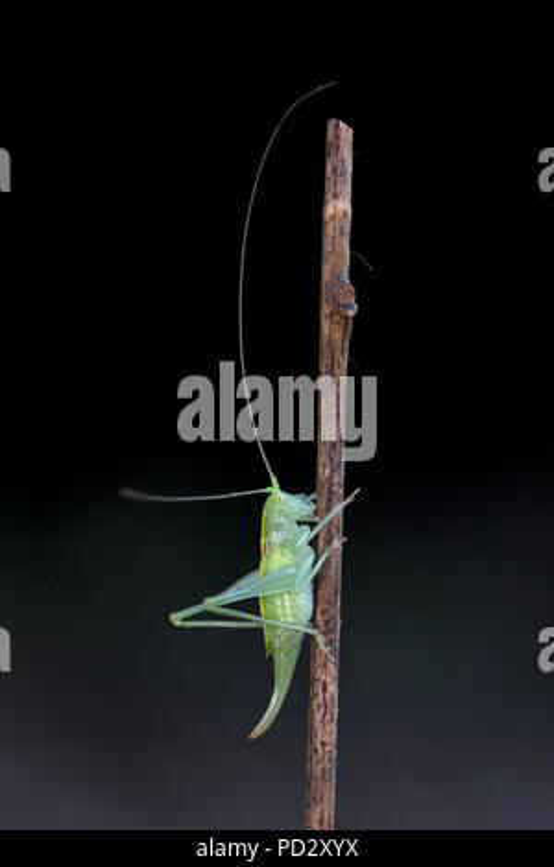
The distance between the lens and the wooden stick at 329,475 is 0.11 metres.
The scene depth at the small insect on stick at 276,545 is 0.12 metres.
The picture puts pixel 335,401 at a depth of 0.11 metres.
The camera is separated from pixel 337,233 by 0.11 metres.
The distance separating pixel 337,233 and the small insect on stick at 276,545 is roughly 0.03 metres.
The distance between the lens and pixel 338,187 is 0.11 metres.
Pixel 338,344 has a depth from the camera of 0.11 metres.
